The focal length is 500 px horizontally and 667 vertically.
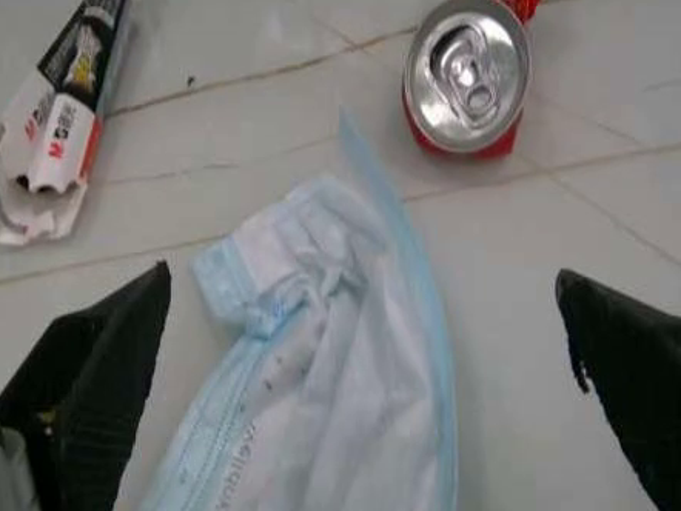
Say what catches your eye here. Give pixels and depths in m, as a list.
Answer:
- pale mask (322, 417): 0.172 m

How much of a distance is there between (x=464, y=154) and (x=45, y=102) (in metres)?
0.21

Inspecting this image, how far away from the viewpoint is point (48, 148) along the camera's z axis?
0.23 m

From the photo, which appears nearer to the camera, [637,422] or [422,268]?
[637,422]

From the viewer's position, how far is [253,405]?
176 millimetres

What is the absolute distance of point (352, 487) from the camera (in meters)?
0.16

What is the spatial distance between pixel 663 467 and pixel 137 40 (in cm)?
34.5

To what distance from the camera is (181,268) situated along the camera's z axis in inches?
8.50

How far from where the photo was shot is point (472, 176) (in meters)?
0.24

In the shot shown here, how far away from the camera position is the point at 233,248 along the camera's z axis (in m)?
0.22

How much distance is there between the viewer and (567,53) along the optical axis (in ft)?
0.96

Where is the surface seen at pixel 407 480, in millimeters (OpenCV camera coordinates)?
(21, 54, 158)

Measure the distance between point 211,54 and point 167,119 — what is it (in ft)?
0.19

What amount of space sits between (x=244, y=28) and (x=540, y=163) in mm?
203

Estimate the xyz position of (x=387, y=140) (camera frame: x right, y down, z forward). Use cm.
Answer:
(2.4, -4.4, 25.7)

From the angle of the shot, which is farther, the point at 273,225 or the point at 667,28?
the point at 667,28

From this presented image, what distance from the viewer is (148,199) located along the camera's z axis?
0.800ft

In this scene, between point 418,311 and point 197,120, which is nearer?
point 418,311
